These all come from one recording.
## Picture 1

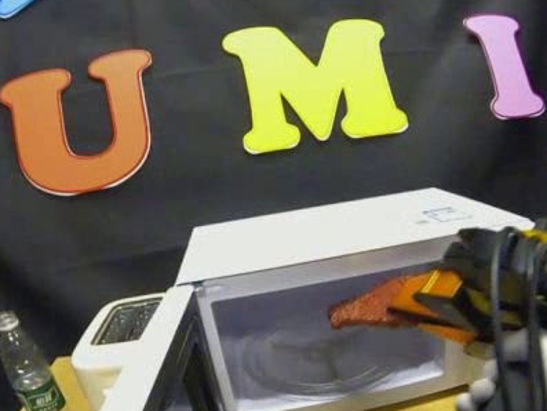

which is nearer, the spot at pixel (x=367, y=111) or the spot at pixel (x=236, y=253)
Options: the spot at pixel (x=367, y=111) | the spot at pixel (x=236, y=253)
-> the spot at pixel (x=236, y=253)
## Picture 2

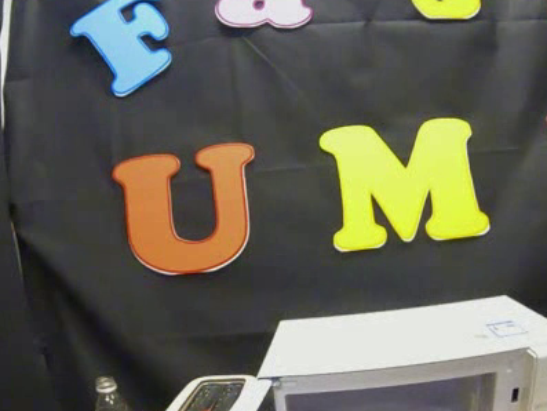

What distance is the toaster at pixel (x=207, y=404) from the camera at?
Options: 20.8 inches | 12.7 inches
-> 20.8 inches
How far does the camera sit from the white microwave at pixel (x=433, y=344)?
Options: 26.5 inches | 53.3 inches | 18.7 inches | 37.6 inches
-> 18.7 inches
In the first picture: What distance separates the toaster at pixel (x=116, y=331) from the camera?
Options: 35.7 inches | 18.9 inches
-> 18.9 inches
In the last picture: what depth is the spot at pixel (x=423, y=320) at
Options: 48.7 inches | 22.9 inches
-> 22.9 inches
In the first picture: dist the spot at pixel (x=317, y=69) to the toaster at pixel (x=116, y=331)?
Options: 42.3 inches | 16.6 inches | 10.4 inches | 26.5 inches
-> 26.5 inches
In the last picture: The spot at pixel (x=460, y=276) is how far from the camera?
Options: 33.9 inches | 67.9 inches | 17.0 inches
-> 33.9 inches
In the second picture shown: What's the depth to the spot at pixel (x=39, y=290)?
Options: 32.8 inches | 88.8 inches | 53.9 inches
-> 32.8 inches
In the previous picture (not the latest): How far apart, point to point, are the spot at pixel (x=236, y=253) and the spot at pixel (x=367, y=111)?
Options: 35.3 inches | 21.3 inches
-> 21.3 inches
